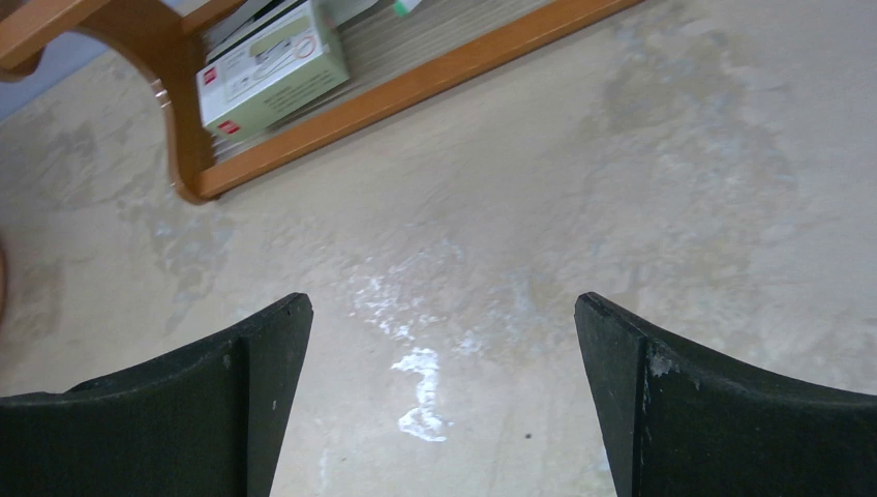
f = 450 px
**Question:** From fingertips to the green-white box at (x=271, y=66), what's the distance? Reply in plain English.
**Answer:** It's 25.2 centimetres.

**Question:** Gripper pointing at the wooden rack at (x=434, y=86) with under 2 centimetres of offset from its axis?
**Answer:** nope

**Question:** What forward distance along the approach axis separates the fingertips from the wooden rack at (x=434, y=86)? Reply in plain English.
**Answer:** It's 20.0 centimetres.

